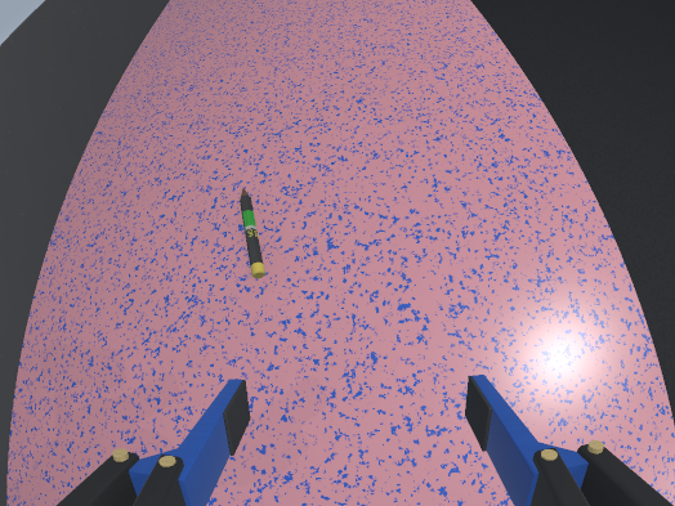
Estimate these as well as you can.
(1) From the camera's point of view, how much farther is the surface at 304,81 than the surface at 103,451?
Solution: The surface at 304,81 sits 176mm further back.
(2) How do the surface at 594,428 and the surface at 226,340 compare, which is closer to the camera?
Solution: The surface at 594,428 is closest.
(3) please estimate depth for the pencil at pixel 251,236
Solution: Estimated at 312mm.
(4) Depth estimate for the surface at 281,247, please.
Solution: Maybe 313mm.
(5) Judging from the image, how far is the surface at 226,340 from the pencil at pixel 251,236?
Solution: Just about 84mm.
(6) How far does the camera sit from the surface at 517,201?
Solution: Estimated at 295mm.
